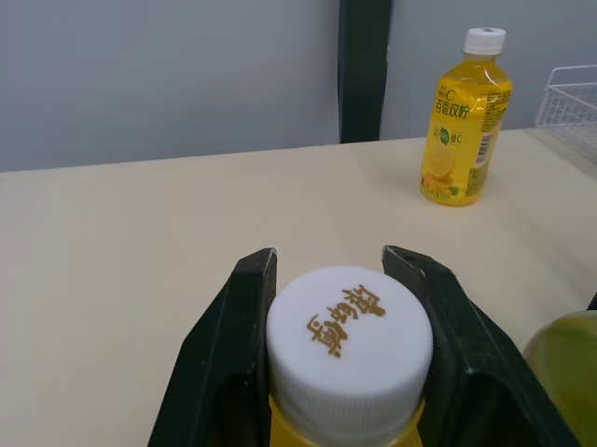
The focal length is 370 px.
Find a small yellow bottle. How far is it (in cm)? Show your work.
Pixel: (464, 116)
Edges: (445, 205), (489, 28)
Size in the image = √((489 - 445)² + (205 - 28)²) = 182 px
Physical size ≈ 16.0 cm
Depth = focal length × physical size / size in the image = 370 × 16.0 / 182 = 32.5 cm
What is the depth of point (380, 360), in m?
0.06
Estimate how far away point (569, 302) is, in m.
0.27
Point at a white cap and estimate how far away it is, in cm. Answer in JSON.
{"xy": [350, 339], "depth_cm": 6.5}
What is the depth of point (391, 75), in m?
0.62
